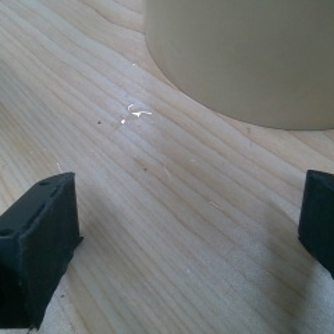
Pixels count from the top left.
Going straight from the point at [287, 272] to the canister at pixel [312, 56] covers 69 mm.
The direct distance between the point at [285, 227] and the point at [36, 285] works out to 81 mm.
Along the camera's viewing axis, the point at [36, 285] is 61 mm out.
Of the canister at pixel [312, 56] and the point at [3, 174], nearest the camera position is the canister at pixel [312, 56].
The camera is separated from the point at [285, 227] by 105 mm.
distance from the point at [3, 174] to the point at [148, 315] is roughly 74 mm
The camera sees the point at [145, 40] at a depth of 151 mm.
